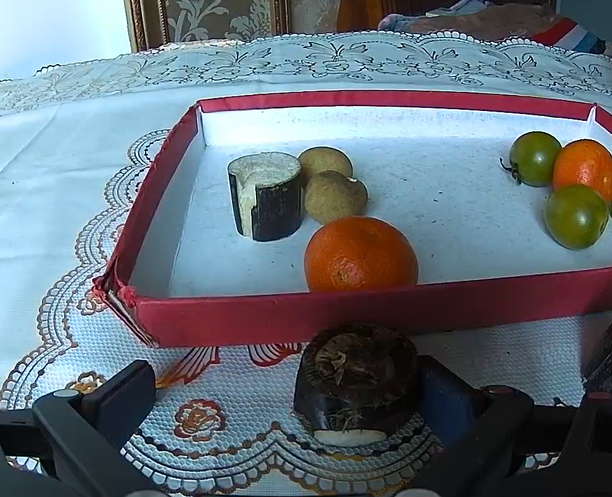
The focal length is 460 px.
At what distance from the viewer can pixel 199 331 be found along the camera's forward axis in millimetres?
156

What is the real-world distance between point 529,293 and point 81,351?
6.90 inches

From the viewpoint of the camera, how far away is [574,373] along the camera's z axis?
0.155 meters

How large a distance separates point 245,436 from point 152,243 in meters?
0.097

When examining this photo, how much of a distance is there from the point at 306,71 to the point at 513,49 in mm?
329

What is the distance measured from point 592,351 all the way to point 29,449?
7.33 inches

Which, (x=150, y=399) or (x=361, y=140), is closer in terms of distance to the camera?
(x=150, y=399)

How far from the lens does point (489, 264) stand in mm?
206

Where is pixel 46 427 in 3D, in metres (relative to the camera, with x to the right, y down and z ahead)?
(-0.051, 0.035, 0.076)

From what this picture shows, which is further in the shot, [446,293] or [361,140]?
[361,140]

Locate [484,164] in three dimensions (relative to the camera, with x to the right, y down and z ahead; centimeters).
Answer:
(11.7, -5.5, 28.3)

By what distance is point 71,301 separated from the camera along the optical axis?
0.620 feet

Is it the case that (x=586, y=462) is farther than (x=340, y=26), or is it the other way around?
(x=340, y=26)

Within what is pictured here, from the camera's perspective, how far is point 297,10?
107.0 cm

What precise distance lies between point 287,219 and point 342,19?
44.71 inches

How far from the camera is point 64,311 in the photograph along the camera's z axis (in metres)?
0.184

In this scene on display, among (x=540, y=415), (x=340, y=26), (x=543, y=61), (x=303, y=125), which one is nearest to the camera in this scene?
(x=540, y=415)

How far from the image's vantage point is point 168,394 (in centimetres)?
15.2

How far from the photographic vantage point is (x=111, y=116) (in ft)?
1.229

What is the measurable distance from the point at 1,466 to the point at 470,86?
18.63 inches

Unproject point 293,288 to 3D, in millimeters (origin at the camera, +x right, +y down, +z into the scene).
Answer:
(-5, 17, 195)

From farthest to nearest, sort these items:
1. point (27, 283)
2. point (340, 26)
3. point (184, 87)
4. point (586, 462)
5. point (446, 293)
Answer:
point (340, 26) → point (184, 87) → point (27, 283) → point (446, 293) → point (586, 462)

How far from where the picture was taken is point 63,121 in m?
0.377
